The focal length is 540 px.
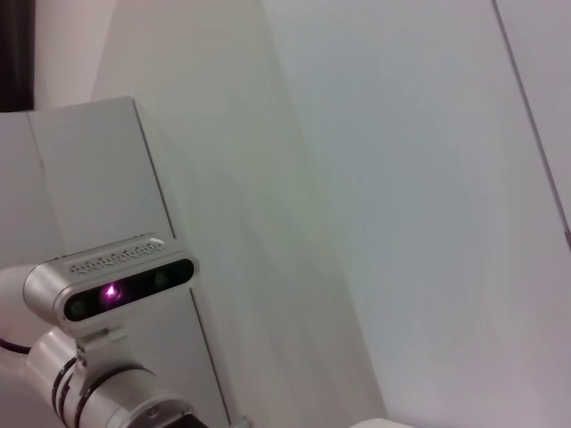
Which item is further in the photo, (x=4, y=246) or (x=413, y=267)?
(x=4, y=246)

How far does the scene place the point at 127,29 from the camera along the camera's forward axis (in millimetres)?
1563

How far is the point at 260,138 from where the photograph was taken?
109.3 cm

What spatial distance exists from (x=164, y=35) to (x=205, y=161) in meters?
0.33

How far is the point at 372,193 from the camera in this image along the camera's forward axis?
0.67 m

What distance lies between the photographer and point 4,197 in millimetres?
1455

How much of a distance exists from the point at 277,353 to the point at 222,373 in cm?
41.9

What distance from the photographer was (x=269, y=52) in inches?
39.07

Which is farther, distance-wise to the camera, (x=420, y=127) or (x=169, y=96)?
(x=169, y=96)

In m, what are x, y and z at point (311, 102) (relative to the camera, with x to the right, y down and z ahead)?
(0.027, -0.152, 0.720)

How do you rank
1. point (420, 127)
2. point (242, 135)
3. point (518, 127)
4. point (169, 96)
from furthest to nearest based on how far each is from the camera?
point (169, 96) > point (242, 135) > point (420, 127) > point (518, 127)

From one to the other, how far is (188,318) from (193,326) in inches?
1.16

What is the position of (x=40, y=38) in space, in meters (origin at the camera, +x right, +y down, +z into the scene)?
(-1.160, -0.819, 2.523)

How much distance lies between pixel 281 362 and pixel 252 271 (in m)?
0.22

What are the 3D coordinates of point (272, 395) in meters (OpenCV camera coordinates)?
(-0.048, 0.453, 1.365)

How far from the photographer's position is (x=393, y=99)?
58.8 centimetres

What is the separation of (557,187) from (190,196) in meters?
1.14

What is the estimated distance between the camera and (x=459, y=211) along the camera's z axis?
0.56 m

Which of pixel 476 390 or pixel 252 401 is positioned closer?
pixel 476 390

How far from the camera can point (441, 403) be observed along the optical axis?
2.259 feet

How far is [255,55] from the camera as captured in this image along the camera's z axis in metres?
1.03

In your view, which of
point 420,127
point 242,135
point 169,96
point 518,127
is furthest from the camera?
point 169,96

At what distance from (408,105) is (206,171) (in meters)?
0.85
